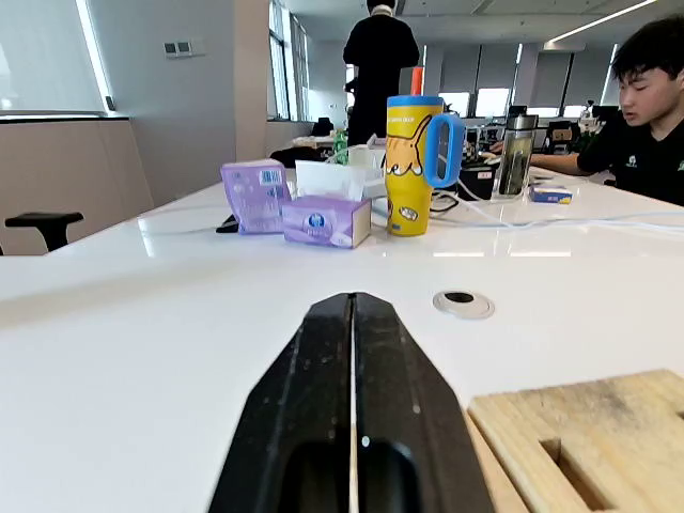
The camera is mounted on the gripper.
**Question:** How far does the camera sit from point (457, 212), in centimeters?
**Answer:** 66.4 cm.

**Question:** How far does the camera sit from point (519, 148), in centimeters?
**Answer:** 74.5 cm.

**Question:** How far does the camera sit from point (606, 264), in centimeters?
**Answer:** 40.9 cm.

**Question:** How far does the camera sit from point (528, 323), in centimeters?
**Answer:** 29.4 cm.

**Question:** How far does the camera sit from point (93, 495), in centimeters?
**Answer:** 16.2 cm.

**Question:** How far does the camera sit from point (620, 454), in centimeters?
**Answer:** 15.3 cm.

